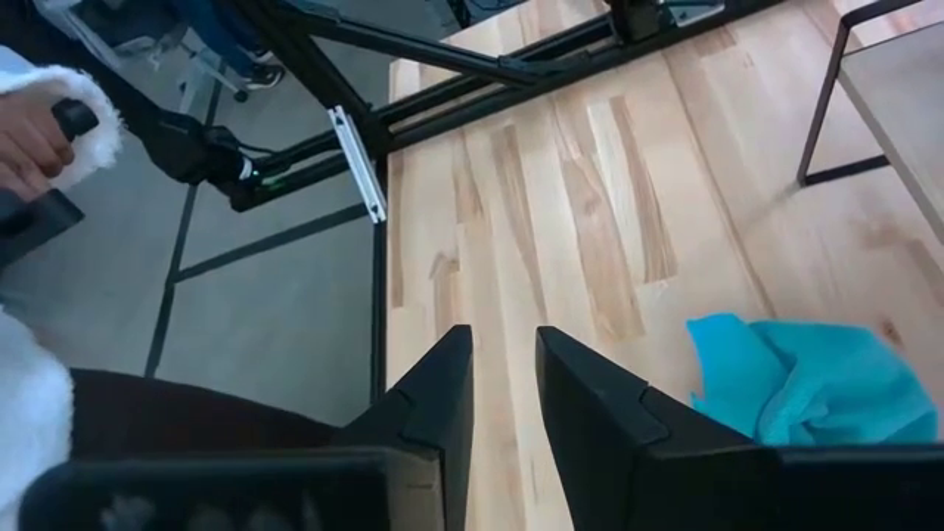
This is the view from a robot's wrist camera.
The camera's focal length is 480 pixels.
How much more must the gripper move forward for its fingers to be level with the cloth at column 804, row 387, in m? 0.164 m
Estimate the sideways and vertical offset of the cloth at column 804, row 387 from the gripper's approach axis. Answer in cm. 20.5 cm right / 12.7 cm down
